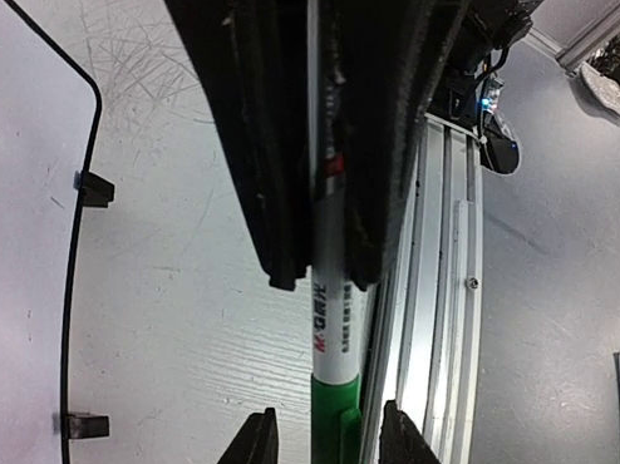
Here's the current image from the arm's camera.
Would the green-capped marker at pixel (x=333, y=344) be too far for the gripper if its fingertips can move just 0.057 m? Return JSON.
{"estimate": false}

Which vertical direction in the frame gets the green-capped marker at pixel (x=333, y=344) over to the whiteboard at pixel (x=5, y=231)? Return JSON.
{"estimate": "up"}

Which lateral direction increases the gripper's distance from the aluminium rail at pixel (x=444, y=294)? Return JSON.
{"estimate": "left"}

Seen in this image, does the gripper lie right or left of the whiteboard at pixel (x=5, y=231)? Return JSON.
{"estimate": "right"}

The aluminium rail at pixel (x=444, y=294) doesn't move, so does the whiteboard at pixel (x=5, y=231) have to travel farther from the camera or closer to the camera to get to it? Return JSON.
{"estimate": "farther"}

